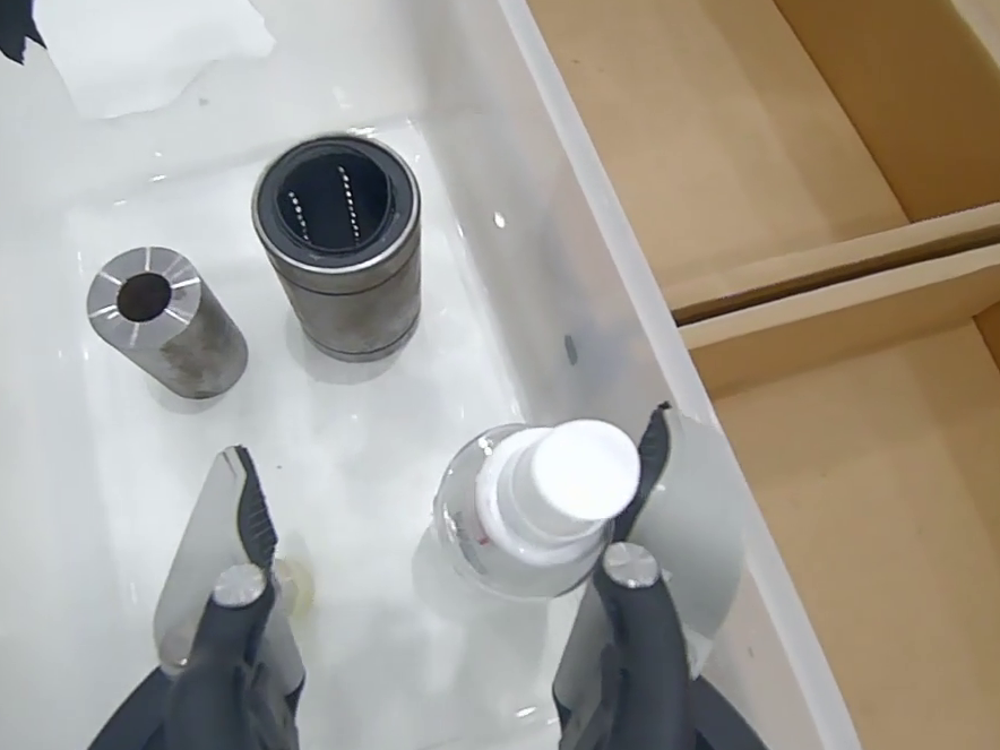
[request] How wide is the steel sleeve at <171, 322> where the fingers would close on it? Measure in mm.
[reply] To grasp the steel sleeve at <171, 322>, the gripper must open about 37 millimeters.
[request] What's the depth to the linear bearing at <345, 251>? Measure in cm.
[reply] The distance between the lens and the linear bearing at <345, 251> is 16 centimeters.
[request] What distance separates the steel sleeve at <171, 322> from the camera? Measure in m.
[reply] The camera is separated from the steel sleeve at <171, 322> by 0.17 meters.
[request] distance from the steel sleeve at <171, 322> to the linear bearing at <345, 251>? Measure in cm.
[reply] The steel sleeve at <171, 322> and the linear bearing at <345, 251> sit about 6 centimeters from each other.
